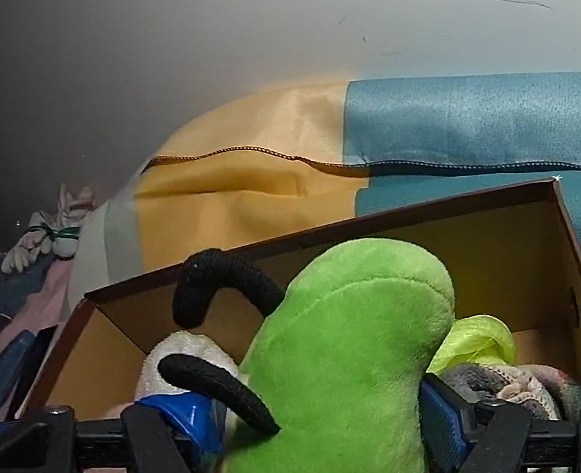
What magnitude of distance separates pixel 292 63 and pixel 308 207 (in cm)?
15.6

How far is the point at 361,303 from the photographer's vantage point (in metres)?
0.119

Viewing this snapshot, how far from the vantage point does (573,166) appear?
0.335 meters

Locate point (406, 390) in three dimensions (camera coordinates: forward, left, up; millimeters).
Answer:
(112, -29, -38)

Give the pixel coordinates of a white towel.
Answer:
(156,382)

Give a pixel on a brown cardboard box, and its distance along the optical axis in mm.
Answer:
[519, 231], 220 mm

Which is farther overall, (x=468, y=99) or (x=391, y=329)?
(x=468, y=99)

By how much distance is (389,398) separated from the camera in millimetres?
109

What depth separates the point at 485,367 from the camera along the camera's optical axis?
175mm

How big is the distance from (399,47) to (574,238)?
30.4 centimetres

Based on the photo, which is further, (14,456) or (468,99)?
(468,99)

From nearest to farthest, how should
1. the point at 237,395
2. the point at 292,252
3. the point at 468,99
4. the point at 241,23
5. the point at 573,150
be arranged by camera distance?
the point at 237,395 → the point at 292,252 → the point at 573,150 → the point at 468,99 → the point at 241,23

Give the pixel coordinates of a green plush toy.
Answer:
(346, 361)

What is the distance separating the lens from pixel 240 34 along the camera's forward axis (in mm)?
461

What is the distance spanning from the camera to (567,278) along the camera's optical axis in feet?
0.668

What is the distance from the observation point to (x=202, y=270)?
5.22 inches

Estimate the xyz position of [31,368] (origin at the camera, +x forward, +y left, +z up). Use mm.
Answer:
(538, 340, -164)

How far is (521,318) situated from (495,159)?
0.161 meters

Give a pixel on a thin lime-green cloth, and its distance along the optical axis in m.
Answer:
(480, 338), 0.215 m

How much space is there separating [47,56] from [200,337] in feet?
1.578

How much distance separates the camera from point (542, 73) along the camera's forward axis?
0.361 meters
